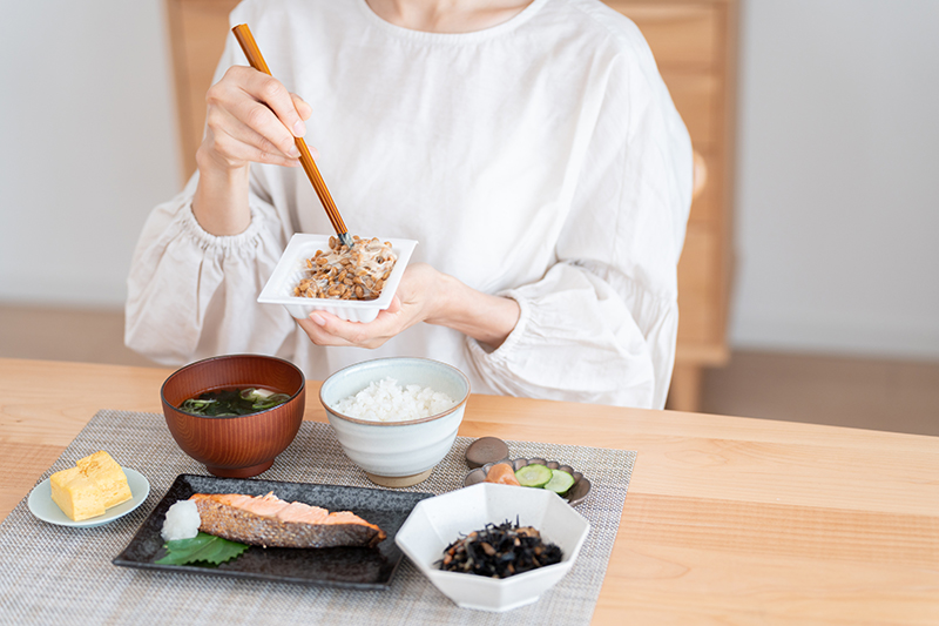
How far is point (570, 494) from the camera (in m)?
1.024
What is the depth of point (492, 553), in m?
0.851
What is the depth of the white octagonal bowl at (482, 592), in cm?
90.2
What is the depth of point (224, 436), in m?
1.048
